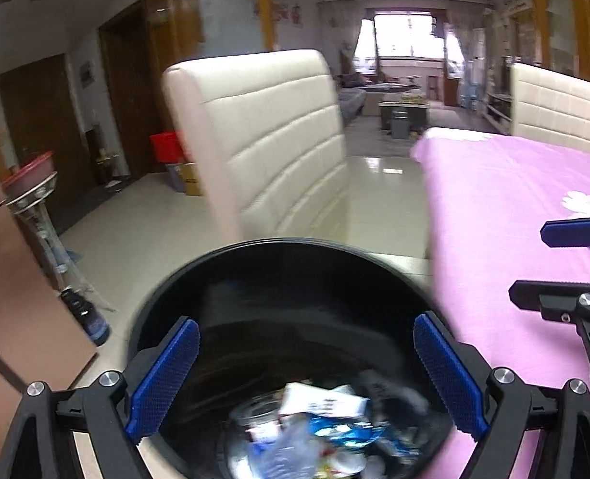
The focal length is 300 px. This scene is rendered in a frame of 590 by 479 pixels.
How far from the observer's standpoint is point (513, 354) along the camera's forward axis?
0.148 metres

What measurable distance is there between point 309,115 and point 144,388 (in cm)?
50.5

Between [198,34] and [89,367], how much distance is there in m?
2.627

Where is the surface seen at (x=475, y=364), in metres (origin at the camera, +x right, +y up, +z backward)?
(0.054, -0.038, -0.071)

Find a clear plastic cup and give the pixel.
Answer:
(254, 419)

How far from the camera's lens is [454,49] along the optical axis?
4.049 metres

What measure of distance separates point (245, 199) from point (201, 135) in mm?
92

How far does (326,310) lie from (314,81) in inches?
16.89

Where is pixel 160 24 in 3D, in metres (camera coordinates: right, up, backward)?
(-1.187, 1.850, -1.859)

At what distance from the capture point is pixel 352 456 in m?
0.261

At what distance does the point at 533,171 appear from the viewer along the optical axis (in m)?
0.372

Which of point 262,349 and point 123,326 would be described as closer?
point 262,349

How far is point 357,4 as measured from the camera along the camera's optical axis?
4182 mm

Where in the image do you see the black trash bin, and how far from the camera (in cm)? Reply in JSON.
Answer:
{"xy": [191, 299], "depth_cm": 22.8}

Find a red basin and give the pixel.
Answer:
(30, 169)

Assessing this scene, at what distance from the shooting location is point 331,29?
4.635 m

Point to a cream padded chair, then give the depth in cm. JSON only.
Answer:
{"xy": [268, 140], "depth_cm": 38.6}

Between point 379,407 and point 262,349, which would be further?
point 262,349

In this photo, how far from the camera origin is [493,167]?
1.300ft

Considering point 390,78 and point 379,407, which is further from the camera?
point 390,78

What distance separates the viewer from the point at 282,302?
10.97 inches
